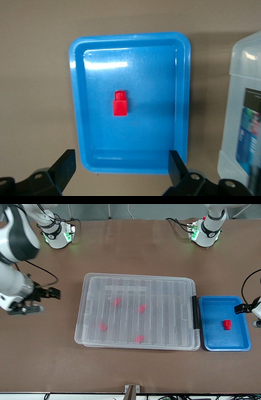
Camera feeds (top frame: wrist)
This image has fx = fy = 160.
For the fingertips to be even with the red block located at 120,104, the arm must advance 195 mm.
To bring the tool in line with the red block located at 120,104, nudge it left.
